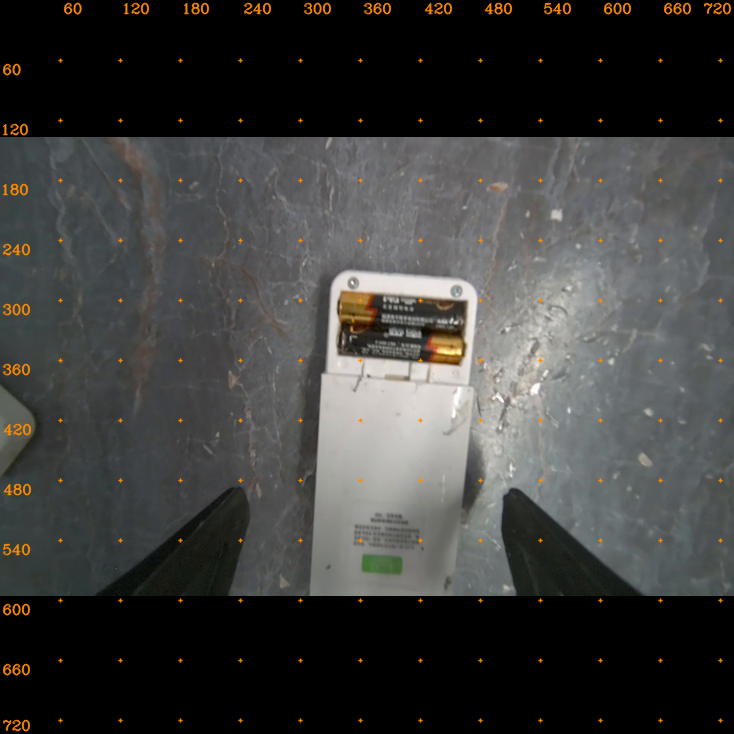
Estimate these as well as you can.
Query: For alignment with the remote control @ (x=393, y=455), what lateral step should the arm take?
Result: 0.3 inches to the right.
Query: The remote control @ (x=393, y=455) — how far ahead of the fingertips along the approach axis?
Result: About 0.3 inches.
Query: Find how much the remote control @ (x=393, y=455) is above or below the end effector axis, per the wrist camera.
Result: 0.7 inches up.
